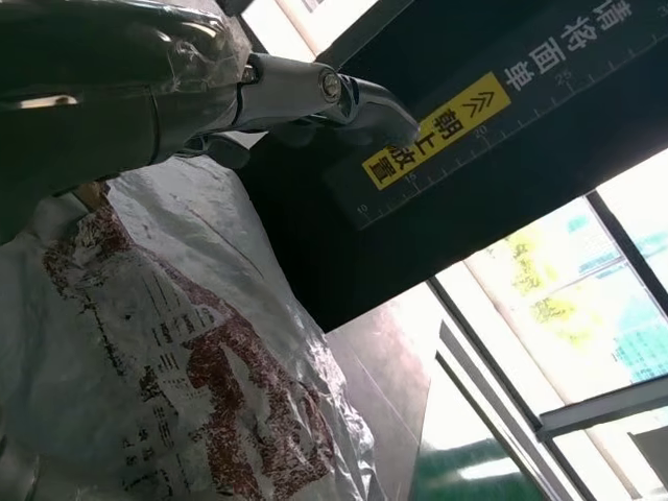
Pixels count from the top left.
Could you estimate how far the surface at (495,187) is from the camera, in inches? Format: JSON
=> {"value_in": 9.8}
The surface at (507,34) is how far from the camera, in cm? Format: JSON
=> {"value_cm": 22.8}
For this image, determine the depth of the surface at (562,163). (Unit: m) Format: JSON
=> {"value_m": 0.238}
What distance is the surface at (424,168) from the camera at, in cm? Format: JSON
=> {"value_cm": 25.8}
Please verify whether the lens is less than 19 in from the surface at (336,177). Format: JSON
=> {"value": true}
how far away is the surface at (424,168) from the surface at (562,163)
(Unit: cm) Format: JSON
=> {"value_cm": 6.8}
